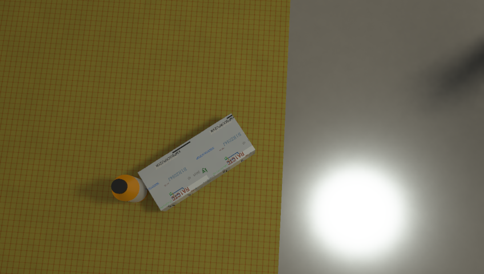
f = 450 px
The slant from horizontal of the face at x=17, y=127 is 0°.
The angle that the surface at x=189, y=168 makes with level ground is 0°.
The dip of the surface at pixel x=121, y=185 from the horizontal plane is 0°.
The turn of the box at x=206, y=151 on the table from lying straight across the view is 33°.
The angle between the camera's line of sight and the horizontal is 80°.
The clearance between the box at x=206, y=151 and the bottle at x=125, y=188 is 0.005 m.
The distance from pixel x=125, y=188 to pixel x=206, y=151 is 0.199 m.
